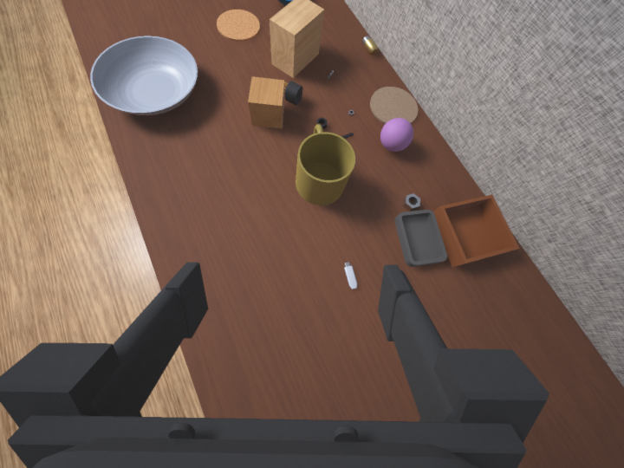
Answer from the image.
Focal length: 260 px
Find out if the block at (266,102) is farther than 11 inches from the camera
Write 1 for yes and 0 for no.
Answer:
1
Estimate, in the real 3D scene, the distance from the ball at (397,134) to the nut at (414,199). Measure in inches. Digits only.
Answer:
4.7
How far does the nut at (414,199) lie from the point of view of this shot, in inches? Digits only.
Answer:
18.6
